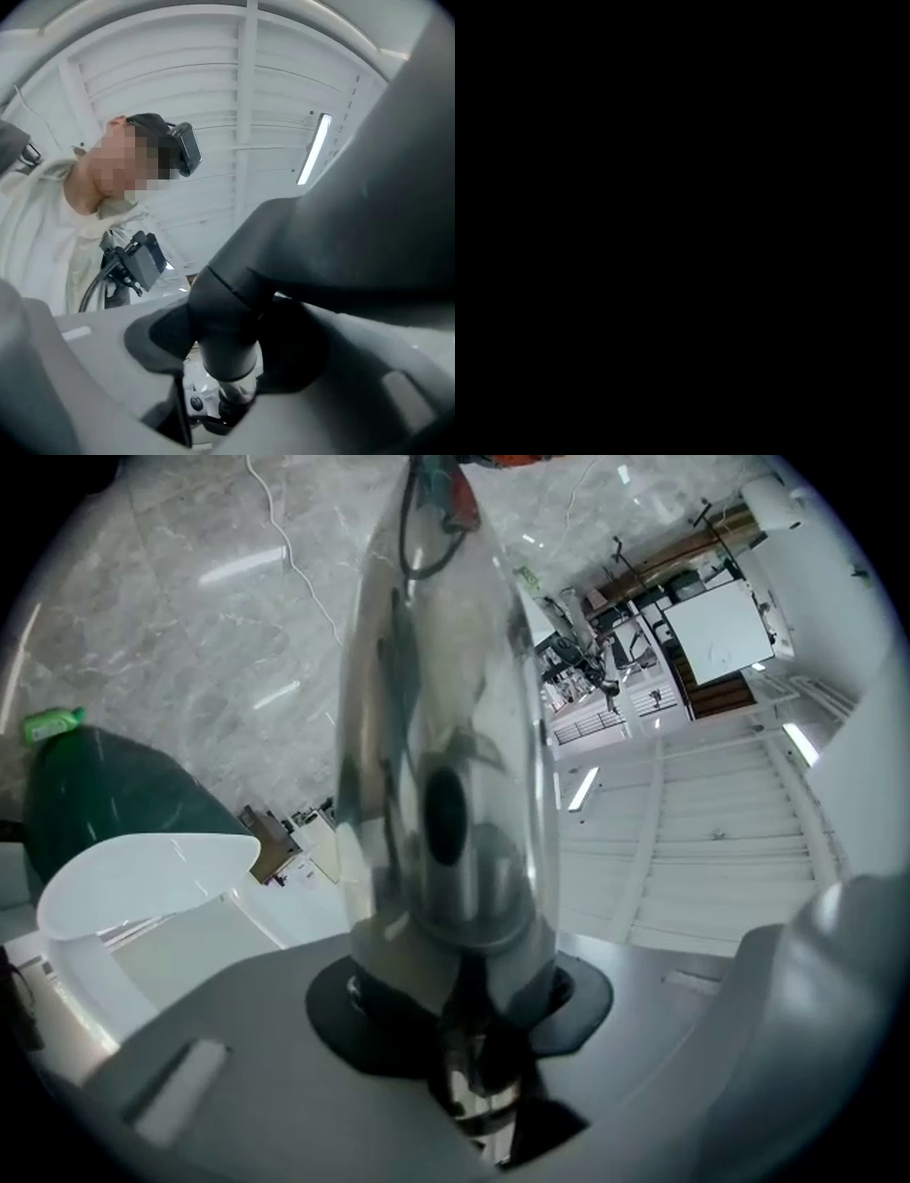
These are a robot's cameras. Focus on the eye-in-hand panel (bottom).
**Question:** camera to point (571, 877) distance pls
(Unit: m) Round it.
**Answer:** 2.28 m, roughly.

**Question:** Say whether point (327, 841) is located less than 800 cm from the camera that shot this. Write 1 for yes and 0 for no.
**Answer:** 1

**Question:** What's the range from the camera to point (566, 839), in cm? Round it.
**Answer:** Depth: 289 cm.

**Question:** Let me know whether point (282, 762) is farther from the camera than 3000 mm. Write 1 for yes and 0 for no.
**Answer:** 0

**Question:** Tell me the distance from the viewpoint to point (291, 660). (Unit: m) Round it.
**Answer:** Roughly 0.82 m from the viewpoint.

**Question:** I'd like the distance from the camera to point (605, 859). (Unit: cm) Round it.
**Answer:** The depth is 215 cm.

